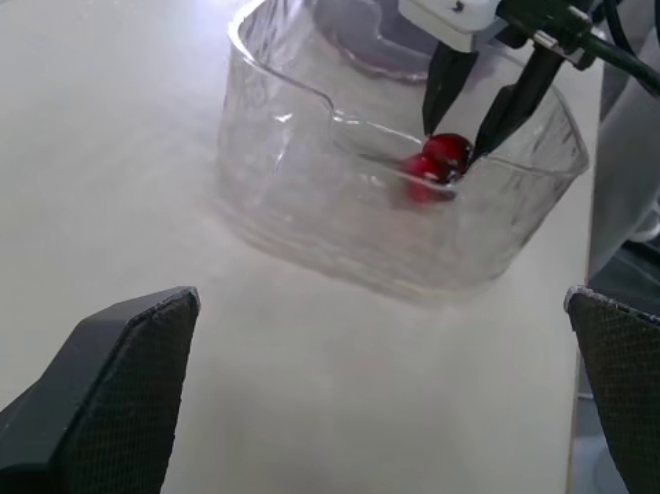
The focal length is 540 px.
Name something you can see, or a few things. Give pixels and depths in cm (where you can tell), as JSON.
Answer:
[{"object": "cherries", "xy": [445, 153], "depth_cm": 30.1}, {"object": "bowl wall", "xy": [307, 196]}]

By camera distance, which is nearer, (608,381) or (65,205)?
(608,381)

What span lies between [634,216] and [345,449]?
40.49 inches

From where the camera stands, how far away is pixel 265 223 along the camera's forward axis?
26.2cm

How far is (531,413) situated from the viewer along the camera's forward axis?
0.23 meters

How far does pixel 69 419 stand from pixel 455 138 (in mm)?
278

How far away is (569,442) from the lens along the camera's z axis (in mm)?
223

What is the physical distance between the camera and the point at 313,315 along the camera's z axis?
0.759 ft

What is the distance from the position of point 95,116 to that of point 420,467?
0.761ft

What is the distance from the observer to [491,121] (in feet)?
0.95

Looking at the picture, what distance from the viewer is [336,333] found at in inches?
8.99

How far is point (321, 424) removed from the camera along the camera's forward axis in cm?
19.5

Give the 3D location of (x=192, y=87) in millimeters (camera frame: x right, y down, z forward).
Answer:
(-81, -94, 322)

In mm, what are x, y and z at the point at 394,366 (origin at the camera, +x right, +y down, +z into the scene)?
(27, 50, 224)

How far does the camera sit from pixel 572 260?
30.8 centimetres

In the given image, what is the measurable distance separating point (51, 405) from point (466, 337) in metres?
0.21

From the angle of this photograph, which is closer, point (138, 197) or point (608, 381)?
point (608, 381)

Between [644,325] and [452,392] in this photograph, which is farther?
[452,392]
